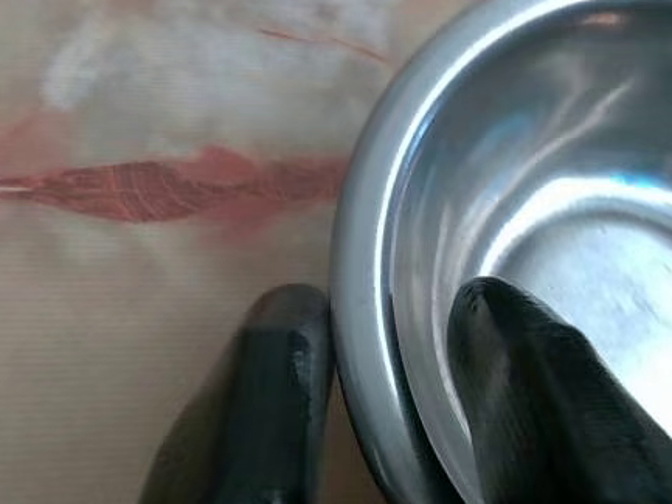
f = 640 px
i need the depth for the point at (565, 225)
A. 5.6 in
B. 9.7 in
A
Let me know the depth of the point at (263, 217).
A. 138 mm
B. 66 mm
A
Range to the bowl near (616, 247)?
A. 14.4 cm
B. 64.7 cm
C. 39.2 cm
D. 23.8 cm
A
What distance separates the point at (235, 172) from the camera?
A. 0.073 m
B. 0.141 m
B
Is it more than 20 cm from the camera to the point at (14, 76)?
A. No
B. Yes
A
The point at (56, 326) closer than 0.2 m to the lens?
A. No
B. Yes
B
